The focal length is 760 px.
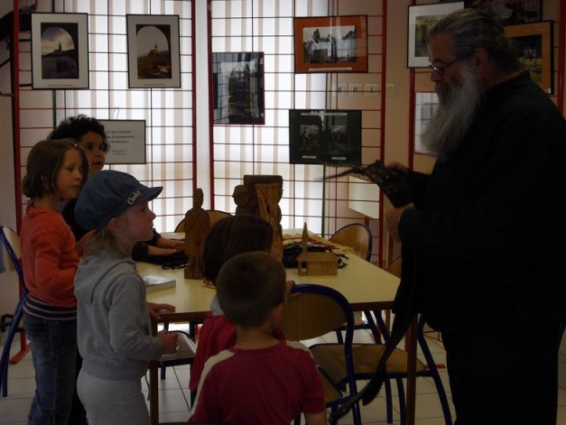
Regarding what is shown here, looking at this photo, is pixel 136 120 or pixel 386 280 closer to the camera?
pixel 386 280

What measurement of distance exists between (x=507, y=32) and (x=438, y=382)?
2.18 meters

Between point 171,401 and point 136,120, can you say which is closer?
point 171,401

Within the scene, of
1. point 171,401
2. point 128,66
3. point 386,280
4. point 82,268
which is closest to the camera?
point 82,268

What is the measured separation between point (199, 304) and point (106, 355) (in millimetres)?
499

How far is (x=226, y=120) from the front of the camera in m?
5.09

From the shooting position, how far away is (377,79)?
19.6 ft

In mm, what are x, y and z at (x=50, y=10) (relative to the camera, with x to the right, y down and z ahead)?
(-1608, -1396, 5275)

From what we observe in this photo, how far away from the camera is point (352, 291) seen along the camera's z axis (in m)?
2.88

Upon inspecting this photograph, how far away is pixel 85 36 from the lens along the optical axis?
15.0 feet

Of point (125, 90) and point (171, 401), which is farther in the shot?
point (125, 90)

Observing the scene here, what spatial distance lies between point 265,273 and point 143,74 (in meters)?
3.29

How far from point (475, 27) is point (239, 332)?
41.4 inches

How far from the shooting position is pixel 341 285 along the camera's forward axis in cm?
298

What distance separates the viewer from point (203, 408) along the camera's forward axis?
1760 mm

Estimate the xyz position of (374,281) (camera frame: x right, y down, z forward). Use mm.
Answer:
(363, 277, 3039)

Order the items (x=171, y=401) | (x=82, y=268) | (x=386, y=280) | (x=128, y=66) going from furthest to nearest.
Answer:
(x=128, y=66) → (x=171, y=401) → (x=386, y=280) → (x=82, y=268)

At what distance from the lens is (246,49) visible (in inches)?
224

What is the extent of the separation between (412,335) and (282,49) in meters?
3.39

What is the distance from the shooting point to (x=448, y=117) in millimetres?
2144

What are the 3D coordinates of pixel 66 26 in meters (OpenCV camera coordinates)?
(-1.30, -1.11, 4.57)

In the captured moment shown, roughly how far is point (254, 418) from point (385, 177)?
2.62ft

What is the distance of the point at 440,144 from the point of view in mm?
2171
